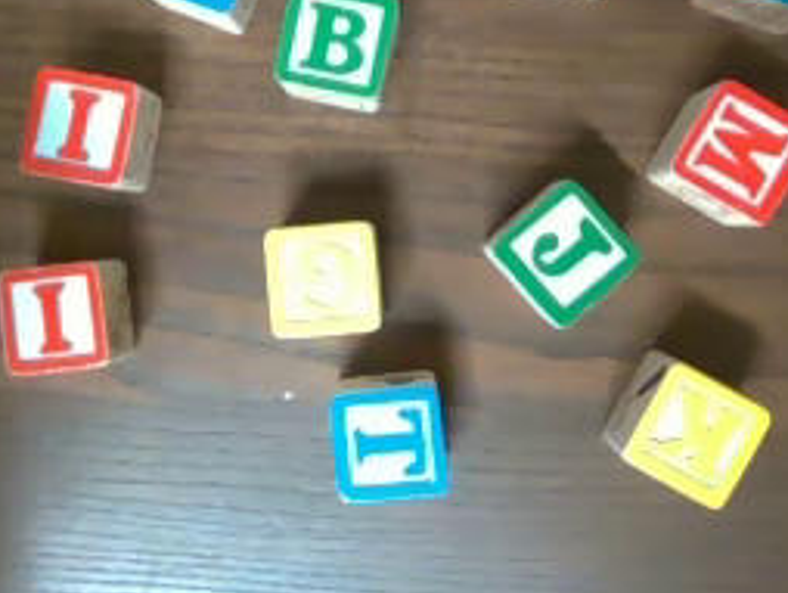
<question>With the gripper opened to 0.02 metres, will the yellow-faced cube at (324, 296) fit between the fingers?</question>
<answer>No.</answer>
<question>Please estimate how far the green-edged cube at (339, 32) lies from the yellow-faced cube at (324, 296). (in metres)</question>
<answer>Roughly 0.073 metres.</answer>
